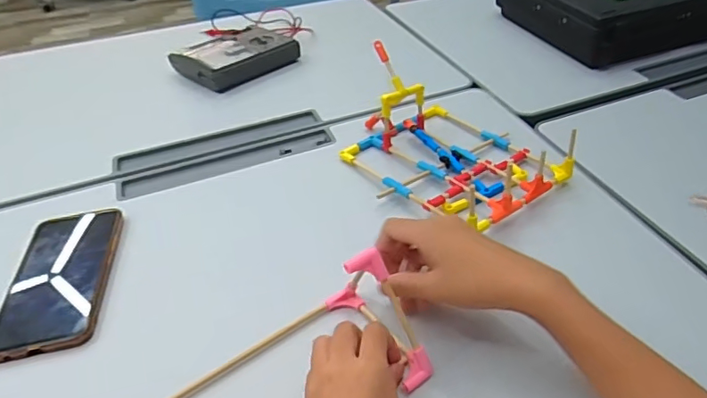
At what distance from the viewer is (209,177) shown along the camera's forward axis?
633 millimetres

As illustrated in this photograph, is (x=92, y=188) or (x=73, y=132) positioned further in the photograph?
(x=73, y=132)

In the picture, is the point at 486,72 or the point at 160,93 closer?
the point at 160,93

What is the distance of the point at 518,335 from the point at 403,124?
1.042 ft

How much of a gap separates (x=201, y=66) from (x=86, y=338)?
1.478 ft

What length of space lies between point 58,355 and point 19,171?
275 mm

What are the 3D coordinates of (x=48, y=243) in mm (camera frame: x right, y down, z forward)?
(-279, 41, 549)

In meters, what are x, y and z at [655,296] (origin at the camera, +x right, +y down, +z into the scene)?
(0.259, 0.084, 0.415)

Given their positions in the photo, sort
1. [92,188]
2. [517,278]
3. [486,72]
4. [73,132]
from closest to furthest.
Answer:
1. [517,278]
2. [92,188]
3. [73,132]
4. [486,72]

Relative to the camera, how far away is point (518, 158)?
580 millimetres

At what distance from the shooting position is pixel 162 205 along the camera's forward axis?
593 millimetres

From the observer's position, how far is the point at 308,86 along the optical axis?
811 millimetres

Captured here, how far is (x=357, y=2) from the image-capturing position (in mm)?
1056

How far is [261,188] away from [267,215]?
0.042 meters

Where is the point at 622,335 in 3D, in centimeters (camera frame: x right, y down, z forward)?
(18.1, 9.2, 33.0)

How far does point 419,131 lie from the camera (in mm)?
623

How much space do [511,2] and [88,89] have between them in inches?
26.32

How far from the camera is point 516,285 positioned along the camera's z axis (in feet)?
1.149

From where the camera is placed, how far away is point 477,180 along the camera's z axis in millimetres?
551

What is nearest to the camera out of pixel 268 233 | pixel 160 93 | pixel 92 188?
pixel 268 233

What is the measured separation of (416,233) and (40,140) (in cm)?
50.7

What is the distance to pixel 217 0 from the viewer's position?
4.582ft

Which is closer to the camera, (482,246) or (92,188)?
(482,246)
